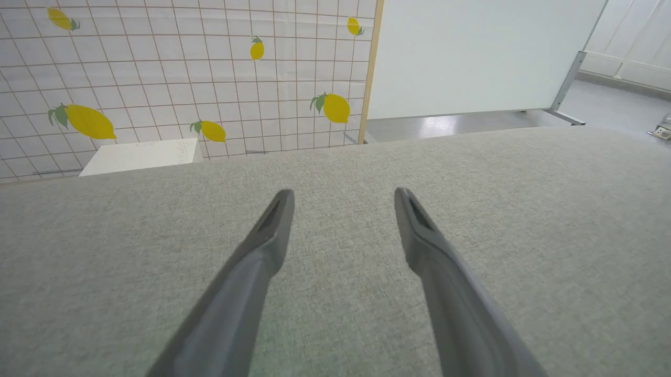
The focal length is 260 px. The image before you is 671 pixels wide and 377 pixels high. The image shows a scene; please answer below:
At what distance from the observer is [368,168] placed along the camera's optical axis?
22.1 cm

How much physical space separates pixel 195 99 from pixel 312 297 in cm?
64.5

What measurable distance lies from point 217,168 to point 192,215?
2.36 inches

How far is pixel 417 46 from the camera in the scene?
90.4 centimetres

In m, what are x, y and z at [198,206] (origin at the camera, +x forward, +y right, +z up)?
(0.171, -0.091, -0.018)

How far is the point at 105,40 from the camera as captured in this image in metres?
0.494

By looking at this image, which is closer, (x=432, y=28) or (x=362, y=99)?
(x=362, y=99)

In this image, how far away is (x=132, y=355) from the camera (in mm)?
95

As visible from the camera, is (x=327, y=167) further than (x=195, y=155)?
No

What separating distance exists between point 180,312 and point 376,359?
0.085 metres

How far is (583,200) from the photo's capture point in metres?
0.197

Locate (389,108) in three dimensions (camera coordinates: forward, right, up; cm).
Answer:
(102.2, 22.1, 28.6)

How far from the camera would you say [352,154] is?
242 millimetres

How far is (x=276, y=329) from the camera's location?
107mm

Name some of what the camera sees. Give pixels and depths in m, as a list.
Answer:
- wheeled stand (482, 57): 1.021 m
- lemon-print tiled wall (183, 79): 0.584 m

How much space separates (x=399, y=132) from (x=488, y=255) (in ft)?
3.199

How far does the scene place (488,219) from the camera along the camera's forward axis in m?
0.173

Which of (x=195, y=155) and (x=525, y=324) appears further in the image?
(x=195, y=155)
